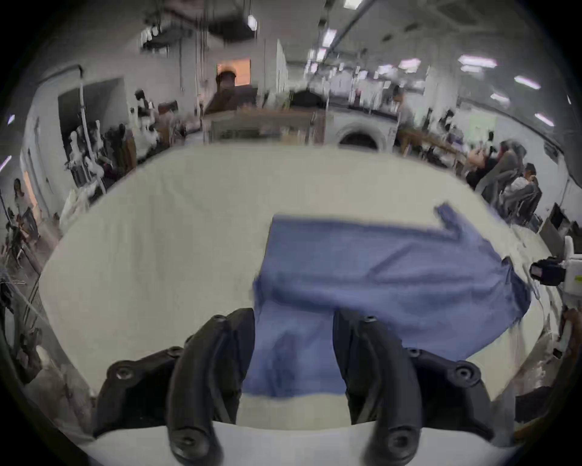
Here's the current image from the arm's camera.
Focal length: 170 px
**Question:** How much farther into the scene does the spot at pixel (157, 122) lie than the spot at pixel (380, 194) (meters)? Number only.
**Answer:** 2.182

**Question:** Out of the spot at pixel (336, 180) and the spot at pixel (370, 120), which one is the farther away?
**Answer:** spot at pixel (370, 120)

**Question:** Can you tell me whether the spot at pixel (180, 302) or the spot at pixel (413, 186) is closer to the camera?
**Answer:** spot at pixel (180, 302)

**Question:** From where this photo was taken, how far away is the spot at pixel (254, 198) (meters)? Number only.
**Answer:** 0.407

